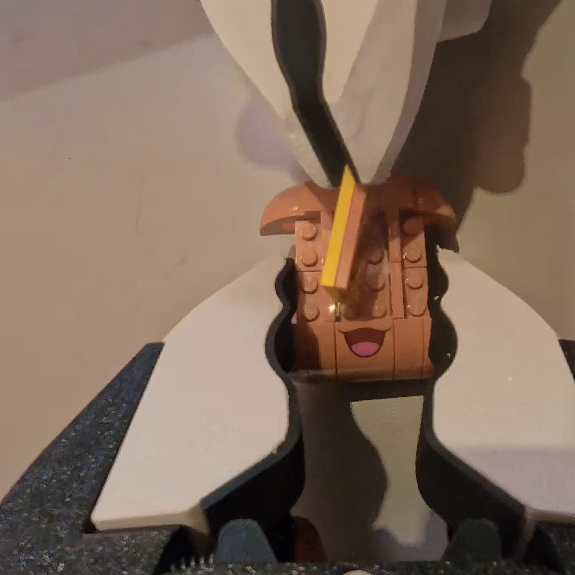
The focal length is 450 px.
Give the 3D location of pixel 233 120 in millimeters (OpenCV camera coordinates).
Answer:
(-20, -68, 192)

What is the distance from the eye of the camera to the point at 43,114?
0.222 meters

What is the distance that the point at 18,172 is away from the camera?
218mm

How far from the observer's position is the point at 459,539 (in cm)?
5.5

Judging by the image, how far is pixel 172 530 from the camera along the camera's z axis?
0.211ft

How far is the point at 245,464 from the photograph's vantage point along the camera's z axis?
70mm

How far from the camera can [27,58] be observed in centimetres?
23.3

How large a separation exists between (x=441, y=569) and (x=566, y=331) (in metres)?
0.113

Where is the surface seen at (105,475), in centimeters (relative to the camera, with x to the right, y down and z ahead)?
(-2.6, 2.8, 7.2)

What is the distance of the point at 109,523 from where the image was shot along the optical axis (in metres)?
0.066

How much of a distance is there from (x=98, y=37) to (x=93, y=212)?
0.280ft

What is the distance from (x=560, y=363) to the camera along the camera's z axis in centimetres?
7.9

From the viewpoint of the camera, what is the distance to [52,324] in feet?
0.636

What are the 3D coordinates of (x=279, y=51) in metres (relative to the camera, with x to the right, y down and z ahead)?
(0.000, -0.052, 0.102)
